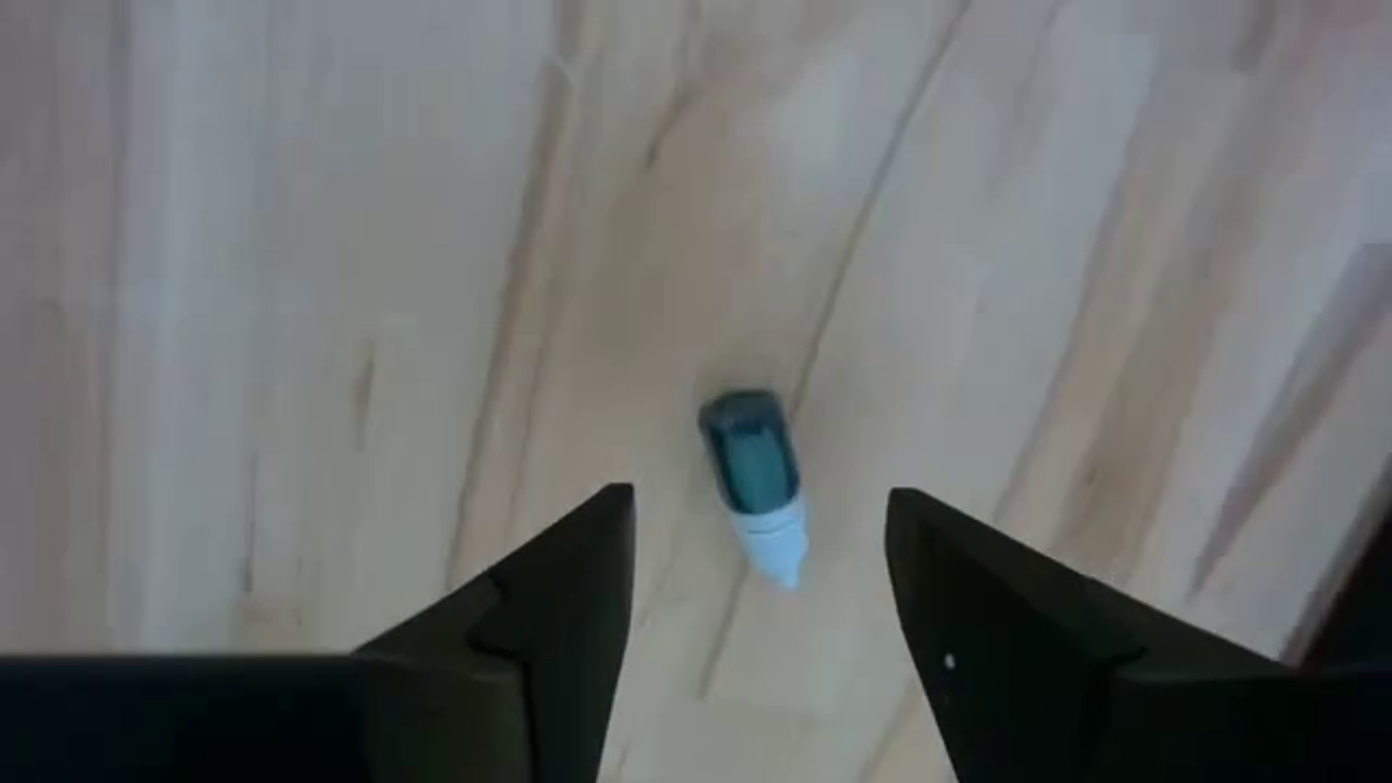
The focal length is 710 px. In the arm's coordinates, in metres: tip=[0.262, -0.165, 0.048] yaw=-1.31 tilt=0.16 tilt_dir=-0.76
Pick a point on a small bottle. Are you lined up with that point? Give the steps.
Small bottle: pixel (755, 483)
Going straight down, the gripper lands at: (716, 425)
Gap right in the image ≈ 0.008 m
Gap up in the image ≈ -0.012 m
Image right, in the arm's axes = (cos(yaw), sin(yaw)) = (cos(-1.31), sin(-1.31)) = (0.258, -0.966)
Image up, in the arm's axes = (-sin(yaw), cos(yaw)) = (0.966, 0.258)
Move = gap right * image right + gap up * image up = 0.008 * (0.258, -0.966) + (-0.012) * (0.966, 0.258) = (-0.010, -0.011) m
Goal = tip + move = (0.262, -0.165) + (-0.010, -0.011) = (0.252, -0.176) m
Length of the move = sqrt((-0.010)^2 + (-0.011)^2) = 0.015 m
Lined up (within 0.02 m)? 0.015 < 0.02, so yes
